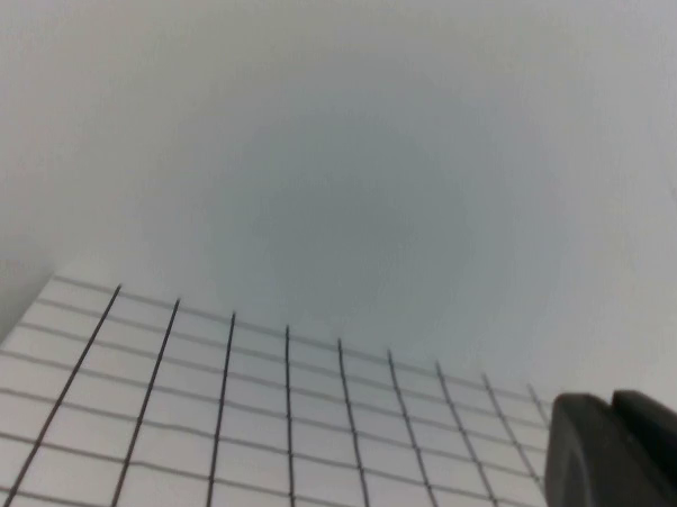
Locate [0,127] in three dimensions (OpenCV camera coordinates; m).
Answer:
(-0.164, -0.061, 0.335)

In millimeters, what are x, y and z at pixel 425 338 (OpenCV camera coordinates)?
(56, 55, 431)

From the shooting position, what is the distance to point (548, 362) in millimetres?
453

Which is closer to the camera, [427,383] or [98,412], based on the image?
[98,412]

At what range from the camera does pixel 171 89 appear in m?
0.336

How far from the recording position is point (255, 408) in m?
0.340

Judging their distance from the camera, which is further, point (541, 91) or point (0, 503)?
point (541, 91)

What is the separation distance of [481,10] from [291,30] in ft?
0.307

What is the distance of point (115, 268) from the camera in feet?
1.235

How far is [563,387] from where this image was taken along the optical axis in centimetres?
46.2

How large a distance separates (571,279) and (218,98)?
0.236 metres

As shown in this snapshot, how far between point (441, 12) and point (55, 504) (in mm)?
275

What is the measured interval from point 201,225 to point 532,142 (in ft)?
0.608

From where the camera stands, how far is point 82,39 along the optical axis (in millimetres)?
322

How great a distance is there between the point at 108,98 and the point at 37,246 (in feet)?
0.302

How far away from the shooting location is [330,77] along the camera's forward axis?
0.343m

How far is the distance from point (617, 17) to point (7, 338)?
0.337 m

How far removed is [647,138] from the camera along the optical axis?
379mm

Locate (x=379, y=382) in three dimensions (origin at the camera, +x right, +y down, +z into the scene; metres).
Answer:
(0.024, 0.076, 0.397)

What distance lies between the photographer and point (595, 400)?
0.344 feet

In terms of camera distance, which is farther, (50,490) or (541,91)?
(541,91)
